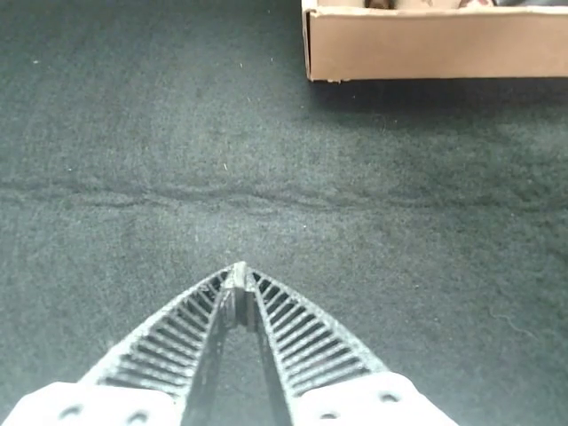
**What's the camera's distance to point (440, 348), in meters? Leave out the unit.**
0.14

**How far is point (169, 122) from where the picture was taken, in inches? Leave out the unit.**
7

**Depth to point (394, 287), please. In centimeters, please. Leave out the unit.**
15

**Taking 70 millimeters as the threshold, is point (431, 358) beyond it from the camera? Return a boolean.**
true

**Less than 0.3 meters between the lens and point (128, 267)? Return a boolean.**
true

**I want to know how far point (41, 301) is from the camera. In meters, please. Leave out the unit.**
0.15

